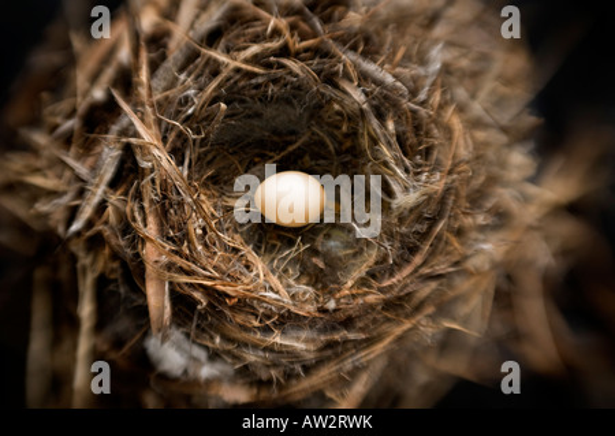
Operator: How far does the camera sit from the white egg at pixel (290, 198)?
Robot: 0.149 m
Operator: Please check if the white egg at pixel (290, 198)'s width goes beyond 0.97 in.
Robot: No
